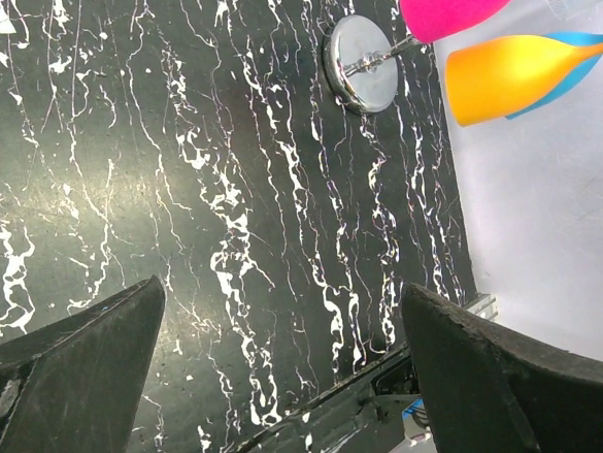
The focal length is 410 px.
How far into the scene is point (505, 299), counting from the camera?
approximately 80.3 centimetres
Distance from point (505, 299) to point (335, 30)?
approximately 59.5 centimetres
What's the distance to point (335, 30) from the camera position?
approximately 56.8 centimetres
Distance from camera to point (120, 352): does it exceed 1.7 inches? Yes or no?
yes
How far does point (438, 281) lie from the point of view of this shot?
approximately 71.4 centimetres
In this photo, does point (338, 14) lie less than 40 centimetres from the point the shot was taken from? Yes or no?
no
